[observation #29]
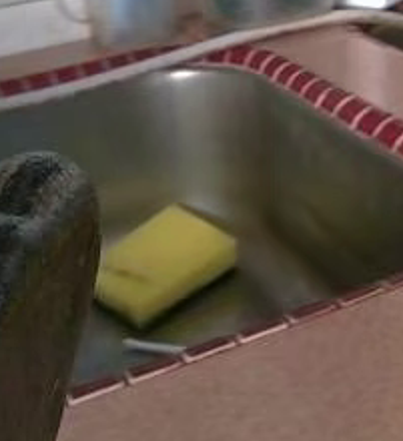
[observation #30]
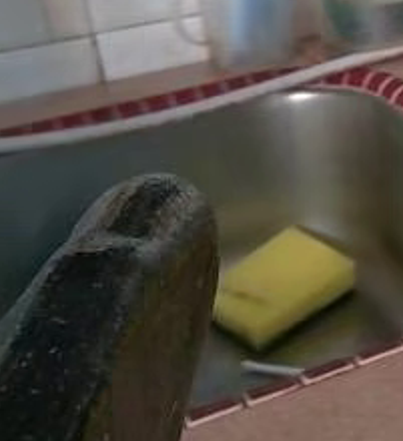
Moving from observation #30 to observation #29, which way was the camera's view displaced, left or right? right
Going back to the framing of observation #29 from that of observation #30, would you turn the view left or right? right
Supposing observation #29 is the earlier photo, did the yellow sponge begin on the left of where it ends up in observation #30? yes
